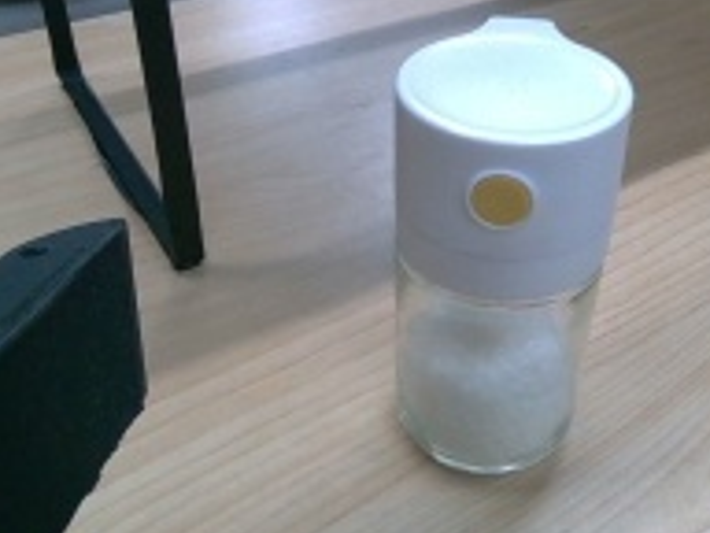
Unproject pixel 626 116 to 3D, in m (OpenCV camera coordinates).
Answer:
(0.077, -0.042, 0.219)

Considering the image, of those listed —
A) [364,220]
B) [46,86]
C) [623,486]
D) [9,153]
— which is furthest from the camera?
[46,86]

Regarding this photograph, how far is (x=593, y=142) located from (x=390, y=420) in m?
0.160

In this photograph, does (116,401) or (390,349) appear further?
(390,349)

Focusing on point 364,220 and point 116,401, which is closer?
point 116,401

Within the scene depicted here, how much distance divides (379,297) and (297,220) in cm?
7.7

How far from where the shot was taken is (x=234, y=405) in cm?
34.1

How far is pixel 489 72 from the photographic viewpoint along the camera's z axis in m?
0.232

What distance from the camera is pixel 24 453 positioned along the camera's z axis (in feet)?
0.247

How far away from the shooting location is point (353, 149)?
493 millimetres

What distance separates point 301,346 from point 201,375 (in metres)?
0.045

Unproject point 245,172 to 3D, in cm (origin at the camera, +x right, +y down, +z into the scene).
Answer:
(-6.3, -5.6, 47.7)

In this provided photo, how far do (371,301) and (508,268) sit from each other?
0.156m

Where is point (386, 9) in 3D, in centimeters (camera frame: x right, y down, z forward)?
(2.7, -21.6, 66.1)

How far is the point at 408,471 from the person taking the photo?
0.313 m

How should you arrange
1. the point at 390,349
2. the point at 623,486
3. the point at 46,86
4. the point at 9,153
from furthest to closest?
the point at 46,86
the point at 9,153
the point at 390,349
the point at 623,486

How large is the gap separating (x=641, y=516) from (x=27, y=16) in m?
2.183

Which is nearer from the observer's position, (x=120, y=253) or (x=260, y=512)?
(x=120, y=253)

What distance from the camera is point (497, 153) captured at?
20.9 centimetres

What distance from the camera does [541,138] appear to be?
8.16 inches

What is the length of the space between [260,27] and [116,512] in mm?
437

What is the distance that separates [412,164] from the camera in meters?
0.231

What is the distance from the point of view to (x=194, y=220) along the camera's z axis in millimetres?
389
